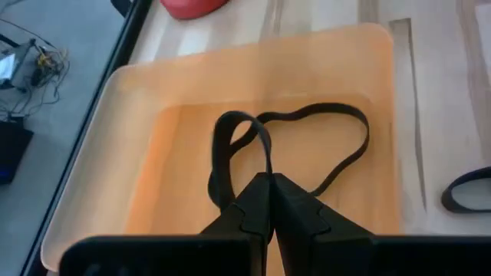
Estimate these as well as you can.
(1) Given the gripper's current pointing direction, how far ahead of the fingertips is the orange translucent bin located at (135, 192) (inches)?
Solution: 5.3 inches forward.
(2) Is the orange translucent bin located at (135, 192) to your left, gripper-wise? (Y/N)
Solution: Y
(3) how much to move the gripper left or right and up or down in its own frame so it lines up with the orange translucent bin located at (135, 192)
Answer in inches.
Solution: 5.2 inches left, 3.5 inches down.
